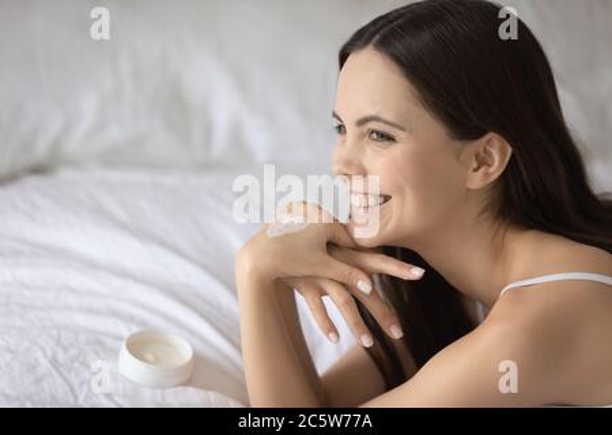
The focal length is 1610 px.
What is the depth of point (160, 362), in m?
1.420
